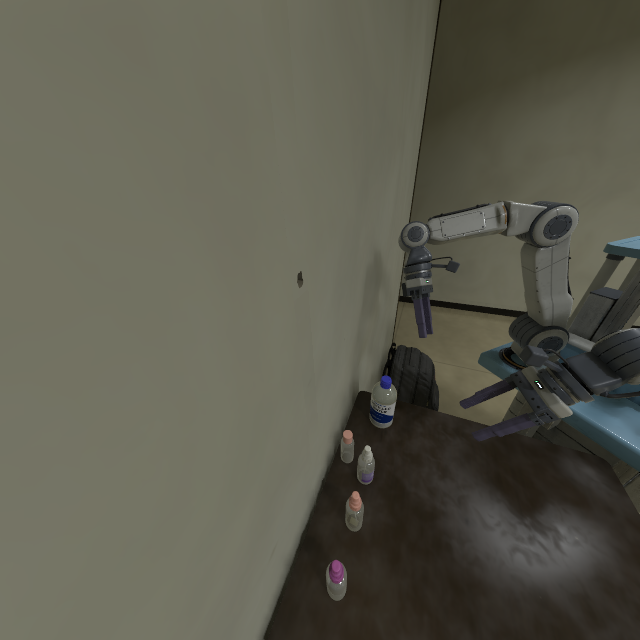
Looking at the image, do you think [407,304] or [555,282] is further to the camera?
[407,304]

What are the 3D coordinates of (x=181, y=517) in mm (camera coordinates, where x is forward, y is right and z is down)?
(175, -102, 146)

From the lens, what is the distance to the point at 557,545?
0.441m

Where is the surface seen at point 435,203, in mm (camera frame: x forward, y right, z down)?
(2313, 1129, -1138)

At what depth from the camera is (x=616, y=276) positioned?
2.057m

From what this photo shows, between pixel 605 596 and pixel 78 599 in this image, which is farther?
pixel 605 596

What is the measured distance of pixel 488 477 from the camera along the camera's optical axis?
54.4cm

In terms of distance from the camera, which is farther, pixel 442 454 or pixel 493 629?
pixel 442 454

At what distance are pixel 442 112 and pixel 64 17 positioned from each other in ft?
9.011

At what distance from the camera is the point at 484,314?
8.503ft

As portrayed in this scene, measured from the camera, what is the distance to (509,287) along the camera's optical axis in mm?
2412

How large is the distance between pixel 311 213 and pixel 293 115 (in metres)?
0.090

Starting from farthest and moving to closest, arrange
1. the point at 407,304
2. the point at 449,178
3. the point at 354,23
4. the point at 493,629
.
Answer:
the point at 407,304, the point at 449,178, the point at 493,629, the point at 354,23

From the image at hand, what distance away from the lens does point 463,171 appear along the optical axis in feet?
6.946

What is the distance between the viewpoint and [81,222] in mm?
98

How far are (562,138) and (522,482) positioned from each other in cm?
256.7

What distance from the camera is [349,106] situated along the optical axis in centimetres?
33.4

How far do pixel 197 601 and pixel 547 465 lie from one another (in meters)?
0.742

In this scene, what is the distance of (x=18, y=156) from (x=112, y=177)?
0.090 feet

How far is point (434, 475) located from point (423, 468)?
0.083 feet

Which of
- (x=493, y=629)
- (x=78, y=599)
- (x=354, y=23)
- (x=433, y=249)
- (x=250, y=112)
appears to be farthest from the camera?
(x=433, y=249)

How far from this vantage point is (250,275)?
7.89 inches

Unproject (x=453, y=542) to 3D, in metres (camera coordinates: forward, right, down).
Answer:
(0.451, 0.254, 0.424)
